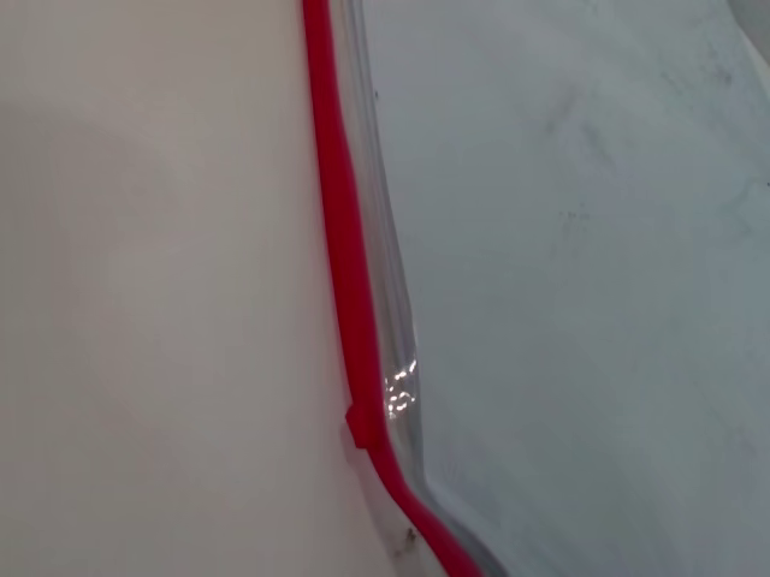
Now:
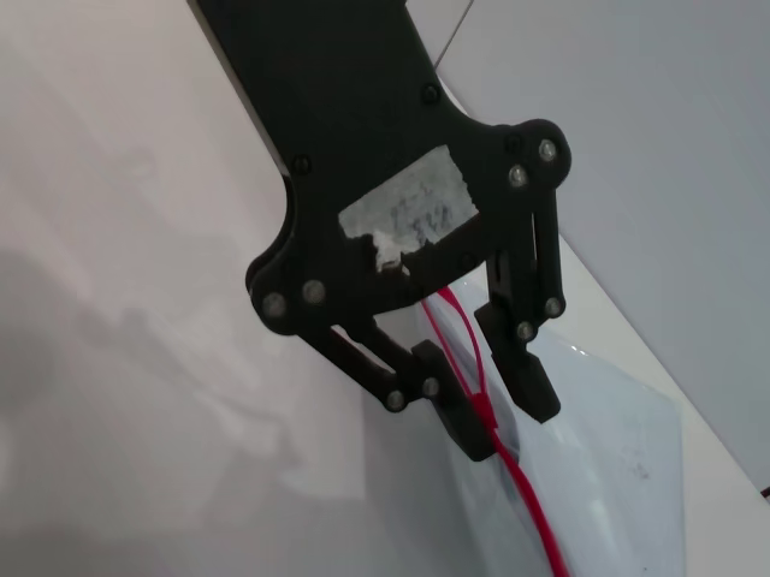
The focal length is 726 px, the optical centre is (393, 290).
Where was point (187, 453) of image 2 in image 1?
out of view
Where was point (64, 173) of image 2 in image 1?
out of view
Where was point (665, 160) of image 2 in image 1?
out of view
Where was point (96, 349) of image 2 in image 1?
out of view
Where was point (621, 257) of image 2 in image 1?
out of view
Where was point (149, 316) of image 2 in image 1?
out of view
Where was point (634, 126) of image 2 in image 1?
out of view
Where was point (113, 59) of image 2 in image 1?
out of view
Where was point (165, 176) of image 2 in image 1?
out of view
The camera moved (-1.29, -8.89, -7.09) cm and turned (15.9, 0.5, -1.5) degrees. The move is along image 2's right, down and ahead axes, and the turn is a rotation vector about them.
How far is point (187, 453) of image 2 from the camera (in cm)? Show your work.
Same point in image 1: out of view, so can't triangulate
Depth by eye: about 27.3 cm
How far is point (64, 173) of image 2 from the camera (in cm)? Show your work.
Same point in image 1: out of view, so can't triangulate
Depth by eye: about 33.1 cm
